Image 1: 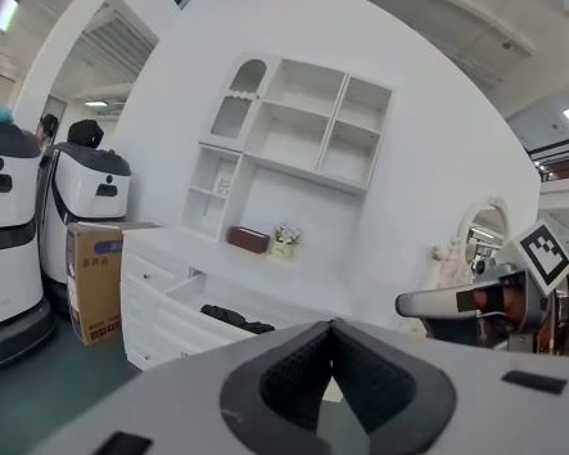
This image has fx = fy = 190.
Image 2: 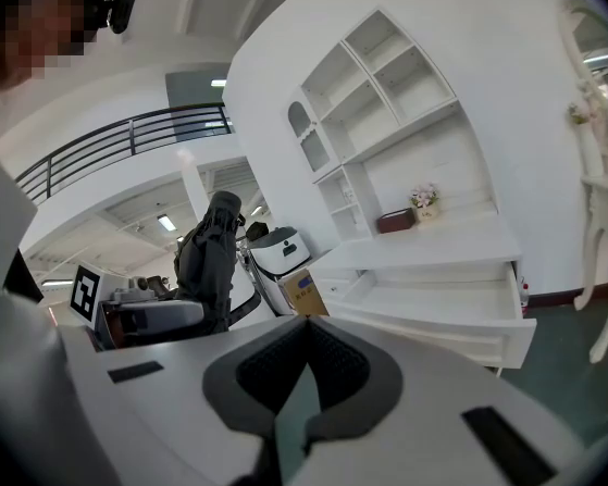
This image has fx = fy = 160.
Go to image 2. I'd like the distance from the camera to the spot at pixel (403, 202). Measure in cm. 95.7
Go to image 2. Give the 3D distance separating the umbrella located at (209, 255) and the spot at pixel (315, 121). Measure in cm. 108.0
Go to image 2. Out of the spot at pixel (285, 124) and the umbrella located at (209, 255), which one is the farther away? spot at pixel (285, 124)
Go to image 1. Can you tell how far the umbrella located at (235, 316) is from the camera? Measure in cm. 55.3
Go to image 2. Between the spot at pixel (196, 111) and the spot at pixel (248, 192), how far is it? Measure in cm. 232.2
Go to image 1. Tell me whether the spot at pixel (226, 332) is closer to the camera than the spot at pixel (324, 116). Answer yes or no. yes
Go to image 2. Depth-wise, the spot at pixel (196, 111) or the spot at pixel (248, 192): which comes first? spot at pixel (196, 111)
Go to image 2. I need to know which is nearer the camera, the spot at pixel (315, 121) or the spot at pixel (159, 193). spot at pixel (315, 121)
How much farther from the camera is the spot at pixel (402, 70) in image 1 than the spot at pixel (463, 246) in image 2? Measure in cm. 58.7
